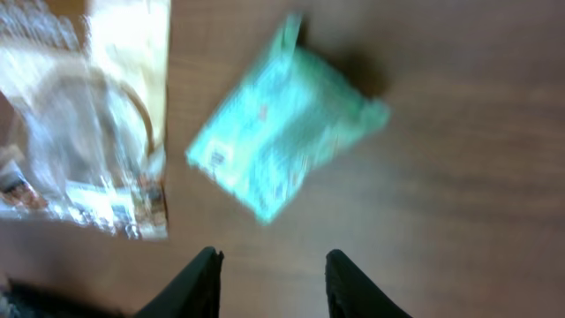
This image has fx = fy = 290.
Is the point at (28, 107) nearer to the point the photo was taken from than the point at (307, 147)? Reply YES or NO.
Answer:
NO
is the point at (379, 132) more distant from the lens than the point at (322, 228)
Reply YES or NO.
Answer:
NO
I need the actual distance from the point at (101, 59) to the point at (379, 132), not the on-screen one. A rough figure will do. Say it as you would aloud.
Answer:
Eighteen centimetres
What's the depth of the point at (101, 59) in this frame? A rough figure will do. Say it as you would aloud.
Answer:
Seventeen centimetres
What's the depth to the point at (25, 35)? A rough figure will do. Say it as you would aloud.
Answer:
Seventeen centimetres
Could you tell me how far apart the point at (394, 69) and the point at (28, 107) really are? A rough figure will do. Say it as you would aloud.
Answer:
Twenty-five centimetres
